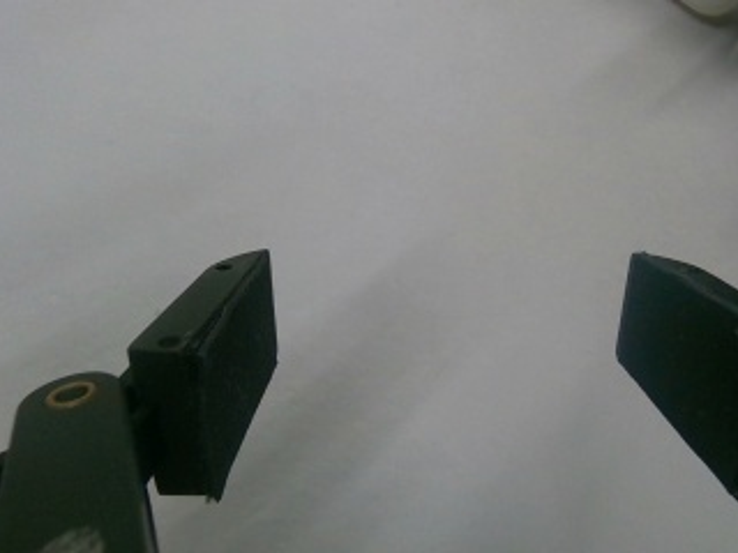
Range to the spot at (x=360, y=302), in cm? 16.6 cm from the camera.
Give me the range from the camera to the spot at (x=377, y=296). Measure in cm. 16.8 cm, roughly.
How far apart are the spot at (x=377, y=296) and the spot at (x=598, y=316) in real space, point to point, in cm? About 8.5 cm.
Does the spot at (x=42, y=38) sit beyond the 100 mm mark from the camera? yes
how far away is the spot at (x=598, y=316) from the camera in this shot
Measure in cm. About 18.2 cm.
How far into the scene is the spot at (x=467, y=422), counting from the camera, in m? I'd estimate 0.153 m.
